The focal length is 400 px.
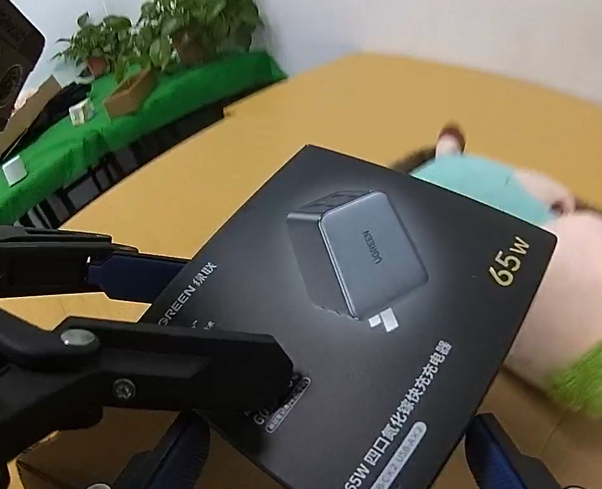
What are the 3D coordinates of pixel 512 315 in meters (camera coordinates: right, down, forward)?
(0.058, 0.018, 0.096)

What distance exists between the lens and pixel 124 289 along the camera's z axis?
143 mm

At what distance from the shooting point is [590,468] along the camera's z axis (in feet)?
0.51

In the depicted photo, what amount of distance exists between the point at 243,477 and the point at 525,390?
18.4cm

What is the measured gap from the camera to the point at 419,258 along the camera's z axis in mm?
111

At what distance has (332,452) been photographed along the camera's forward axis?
8.5 centimetres

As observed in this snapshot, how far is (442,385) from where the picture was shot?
88 mm

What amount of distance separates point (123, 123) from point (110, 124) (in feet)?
0.12

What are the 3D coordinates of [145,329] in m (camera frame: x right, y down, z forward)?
(-0.034, 0.017, 0.079)

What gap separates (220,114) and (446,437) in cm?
116.9

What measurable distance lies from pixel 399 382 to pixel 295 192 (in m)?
0.08

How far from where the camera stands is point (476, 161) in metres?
0.23

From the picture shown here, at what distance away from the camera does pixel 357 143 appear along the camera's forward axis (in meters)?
0.49

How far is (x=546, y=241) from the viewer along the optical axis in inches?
4.22

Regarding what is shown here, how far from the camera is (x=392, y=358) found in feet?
0.31

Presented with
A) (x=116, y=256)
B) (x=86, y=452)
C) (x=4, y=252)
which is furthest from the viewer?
(x=86, y=452)

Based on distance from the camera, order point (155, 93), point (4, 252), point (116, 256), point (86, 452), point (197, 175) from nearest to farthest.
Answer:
point (4, 252) < point (116, 256) < point (86, 452) < point (197, 175) < point (155, 93)

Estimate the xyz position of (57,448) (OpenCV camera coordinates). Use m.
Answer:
(-0.131, 0.099, 0.156)

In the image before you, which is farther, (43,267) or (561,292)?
(561,292)

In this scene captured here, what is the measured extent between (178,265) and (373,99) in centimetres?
53.8

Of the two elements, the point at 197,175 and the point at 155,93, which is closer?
the point at 197,175

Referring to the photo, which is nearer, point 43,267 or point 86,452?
point 43,267

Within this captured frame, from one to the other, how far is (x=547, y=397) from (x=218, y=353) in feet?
0.70
